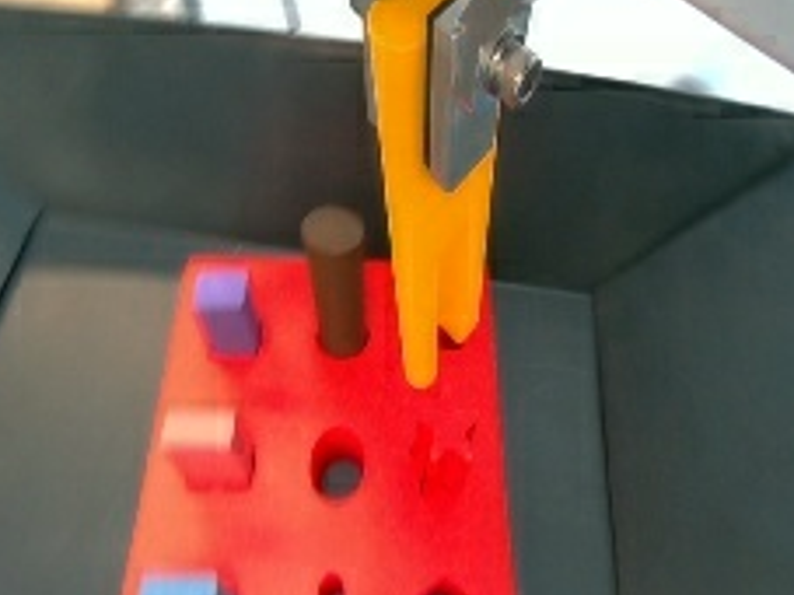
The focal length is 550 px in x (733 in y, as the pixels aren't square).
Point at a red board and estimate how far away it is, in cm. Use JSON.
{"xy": [428, 516], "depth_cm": 34.0}
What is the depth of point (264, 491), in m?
0.342
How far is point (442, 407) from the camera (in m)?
0.318
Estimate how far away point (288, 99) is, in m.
0.409
